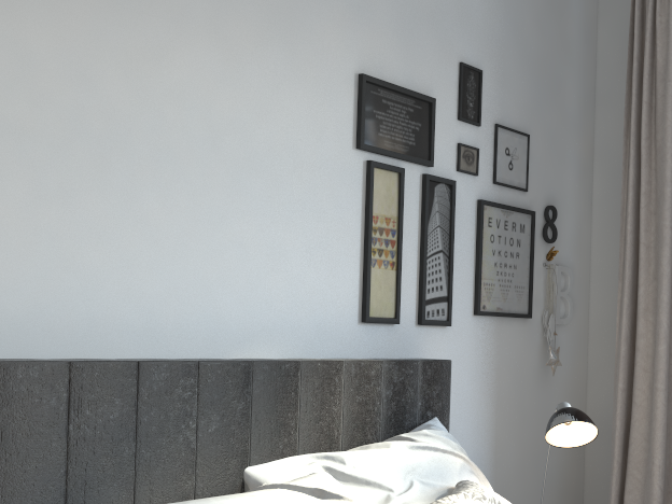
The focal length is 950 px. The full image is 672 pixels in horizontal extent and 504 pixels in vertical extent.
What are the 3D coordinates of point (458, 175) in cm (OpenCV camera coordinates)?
(43, -27, 334)

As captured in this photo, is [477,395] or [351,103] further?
[477,395]

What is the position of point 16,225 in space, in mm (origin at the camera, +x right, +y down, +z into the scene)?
(-693, -55, 2161)

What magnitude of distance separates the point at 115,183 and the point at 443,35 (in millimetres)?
1424

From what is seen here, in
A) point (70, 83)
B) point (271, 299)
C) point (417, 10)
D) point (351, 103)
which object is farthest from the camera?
point (417, 10)

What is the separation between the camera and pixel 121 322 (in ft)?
7.67

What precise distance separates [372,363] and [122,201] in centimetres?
84

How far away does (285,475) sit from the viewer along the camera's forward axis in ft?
7.91

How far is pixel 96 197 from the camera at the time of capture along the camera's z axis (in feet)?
7.56

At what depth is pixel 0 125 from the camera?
7.04ft

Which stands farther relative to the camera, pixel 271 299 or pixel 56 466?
pixel 271 299

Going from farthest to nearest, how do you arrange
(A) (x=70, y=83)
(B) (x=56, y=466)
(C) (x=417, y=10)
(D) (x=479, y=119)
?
(D) (x=479, y=119) > (C) (x=417, y=10) > (A) (x=70, y=83) > (B) (x=56, y=466)

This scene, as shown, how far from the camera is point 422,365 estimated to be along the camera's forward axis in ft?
9.53

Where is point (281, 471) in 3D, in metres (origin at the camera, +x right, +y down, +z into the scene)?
(-0.14, 0.56, 2.42)

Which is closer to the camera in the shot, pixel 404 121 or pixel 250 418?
pixel 250 418

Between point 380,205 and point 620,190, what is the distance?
1402 millimetres

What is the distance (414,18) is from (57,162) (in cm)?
141

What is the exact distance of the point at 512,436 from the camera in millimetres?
3543

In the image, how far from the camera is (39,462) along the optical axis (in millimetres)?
1990

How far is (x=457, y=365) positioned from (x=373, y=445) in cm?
77

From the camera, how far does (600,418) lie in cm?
391

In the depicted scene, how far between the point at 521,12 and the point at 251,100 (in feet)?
4.78

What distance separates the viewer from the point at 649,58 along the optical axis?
365 cm
